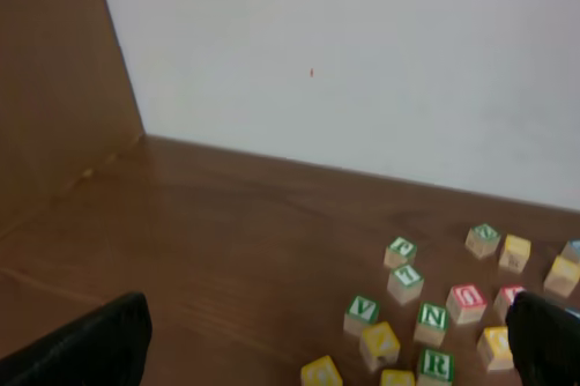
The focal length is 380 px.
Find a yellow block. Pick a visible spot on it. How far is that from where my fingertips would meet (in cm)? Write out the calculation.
Where the fingertips would meet: at (322, 313), depth: about 9.5 cm
Yellow block: at (378, 336), depth: about 37.9 cm
Ahead = object depth - fingertip depth = 37.9 - 9.5 = 28.4 cm
Right of the fingertips: about 5.4 cm
Down from the fingertips: about 12.4 cm
Straight-line distance = sqrt(ahead^2 + right^2 + down^2) = sqrt(28.4^2 + 5.4^2 + 12.4^2) = 31.5 cm
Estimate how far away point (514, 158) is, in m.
0.57
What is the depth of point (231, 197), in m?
0.60
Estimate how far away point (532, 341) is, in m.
0.08
